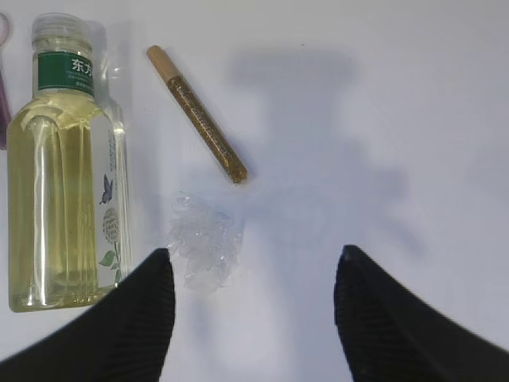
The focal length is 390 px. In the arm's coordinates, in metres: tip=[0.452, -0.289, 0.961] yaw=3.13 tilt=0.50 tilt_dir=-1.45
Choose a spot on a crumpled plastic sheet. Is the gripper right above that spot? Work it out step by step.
Crumpled plastic sheet: at (203, 239)
Where the gripper would land: (265, 226)
Gap right in the image ≈ -0.047 m
Gap up in the image ≈ -0.010 m
Image right, in the arm's axes = (cos(yaw), sin(yaw)) = (cos(3.13), sin(3.13)) = (-1.000, 0.012)
Image up, in the arm's axes = (-sin(yaw), cos(yaw)) = (-0.012, -1.000)
Move = gap right × image right + gap up × image up = -0.047 × (-1.000, 0.012) + (-0.010) × (-0.012, -1.000) = (0.047, 0.009) m
Goal = tip + move = (0.452, -0.289) + (0.047, 0.009) = (0.499, -0.280) m
Length of the move = √(0.047² + 0.009²) = 0.048 m
Lined up (within 0.02 m)? 0.048 ≥ 0.02, so no
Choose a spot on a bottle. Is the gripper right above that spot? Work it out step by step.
Bottle: at (60, 176)
Where the gripper would land: (265, 226)
Gap right in the image ≈ -0.129 m
Gap up in the image ≈ 0.036 m
Image right, in the arm's axes = (cos(yaw), sin(yaw)) = (cos(3.13), sin(3.13)) = (-1.000, 0.012)
Image up, in the arm's axes = (-sin(yaw), cos(yaw)) = (-0.012, -1.000)
Move = gap right × image right + gap up × image up = -0.129 × (-1.000, 0.012) + 0.036 × (-0.012, -1.000) = (0.129, -0.038) m
Goal = tip + move = (0.452, -0.289) + (0.129, -0.038) = (0.581, -0.327) m
Length of the move = √(0.129² + (-0.038)²) = 0.134 m
Lined up (within 0.02 m)? 0.134 ≥ 0.02, so no
